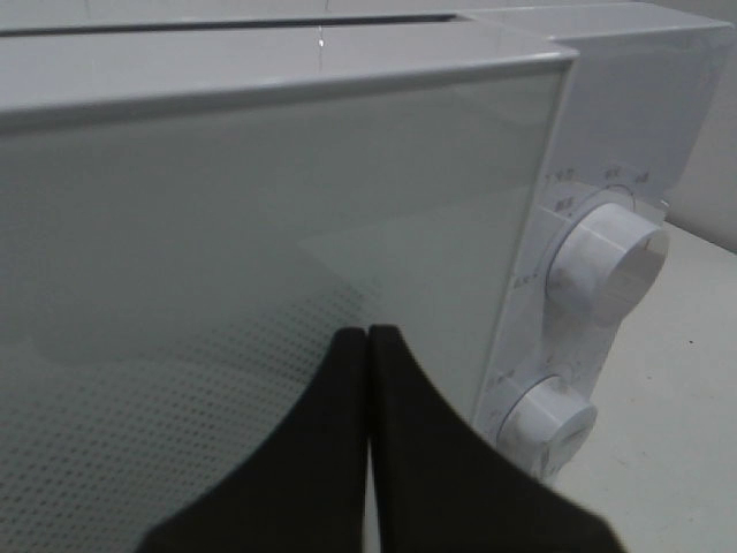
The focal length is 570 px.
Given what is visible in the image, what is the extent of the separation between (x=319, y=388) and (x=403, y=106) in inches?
1.99

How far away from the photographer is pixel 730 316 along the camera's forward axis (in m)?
0.416

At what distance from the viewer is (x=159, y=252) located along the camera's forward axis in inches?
3.48

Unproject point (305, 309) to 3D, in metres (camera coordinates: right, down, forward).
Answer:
(-0.012, 0.011, 0.111)

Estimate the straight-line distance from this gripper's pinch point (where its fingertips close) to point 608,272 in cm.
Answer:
6.9

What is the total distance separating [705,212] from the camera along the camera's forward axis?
19.11 inches

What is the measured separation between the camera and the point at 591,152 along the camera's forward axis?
145 mm

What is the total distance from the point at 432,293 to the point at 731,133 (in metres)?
0.432

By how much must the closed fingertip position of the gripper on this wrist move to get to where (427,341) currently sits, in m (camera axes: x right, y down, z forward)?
(0.015, -0.010, 0.018)

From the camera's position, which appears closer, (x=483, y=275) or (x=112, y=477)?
(x=112, y=477)

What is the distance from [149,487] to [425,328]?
0.067 metres

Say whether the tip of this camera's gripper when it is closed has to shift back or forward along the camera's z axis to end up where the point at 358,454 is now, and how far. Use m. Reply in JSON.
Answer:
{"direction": "back", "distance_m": 0.045}

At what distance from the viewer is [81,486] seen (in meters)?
0.102

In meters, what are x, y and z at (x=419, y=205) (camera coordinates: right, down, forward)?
(0.011, -0.009, 0.114)

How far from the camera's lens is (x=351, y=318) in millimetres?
119

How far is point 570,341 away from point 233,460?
0.115 meters

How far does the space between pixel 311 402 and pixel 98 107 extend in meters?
0.051

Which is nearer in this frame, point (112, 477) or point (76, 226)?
point (76, 226)

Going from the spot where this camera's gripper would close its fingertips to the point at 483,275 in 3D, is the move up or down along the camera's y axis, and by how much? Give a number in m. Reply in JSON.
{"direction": "up", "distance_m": 0.026}

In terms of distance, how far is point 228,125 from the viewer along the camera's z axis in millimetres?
85

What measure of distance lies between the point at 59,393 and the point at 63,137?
42 mm

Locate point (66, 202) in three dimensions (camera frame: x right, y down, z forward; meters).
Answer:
(-0.041, -0.007, 0.078)

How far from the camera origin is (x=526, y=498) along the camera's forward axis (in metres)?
0.062

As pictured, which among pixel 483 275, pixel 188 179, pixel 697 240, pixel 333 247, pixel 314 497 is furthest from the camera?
pixel 697 240

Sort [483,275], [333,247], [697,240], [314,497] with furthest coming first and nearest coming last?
[697,240], [483,275], [333,247], [314,497]

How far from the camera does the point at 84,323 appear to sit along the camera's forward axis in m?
0.087

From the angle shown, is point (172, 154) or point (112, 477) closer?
point (172, 154)
